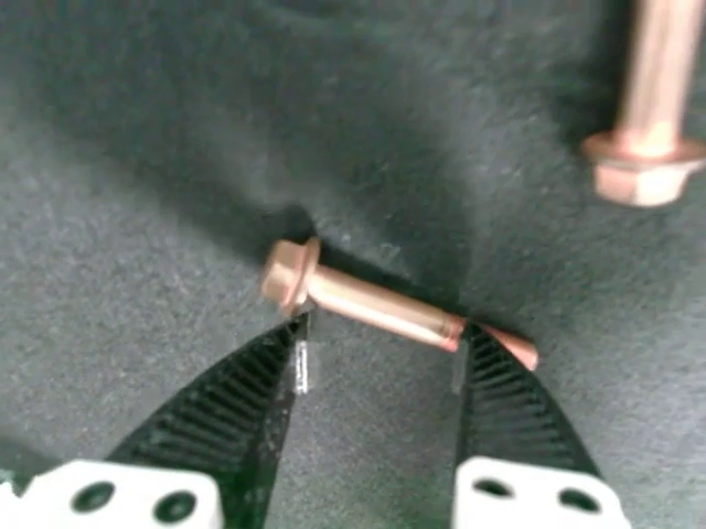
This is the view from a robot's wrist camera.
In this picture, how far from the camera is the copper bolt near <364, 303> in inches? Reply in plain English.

Seen from the camera, the copper bolt near <364, 303> lies at a depth of 4.4 in.

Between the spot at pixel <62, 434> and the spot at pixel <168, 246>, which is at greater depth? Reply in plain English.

Between the spot at pixel <62, 434> and the spot at pixel <168, 246>, the greater distance from the camera belongs to the spot at pixel <62, 434>.

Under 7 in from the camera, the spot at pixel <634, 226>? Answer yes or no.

yes

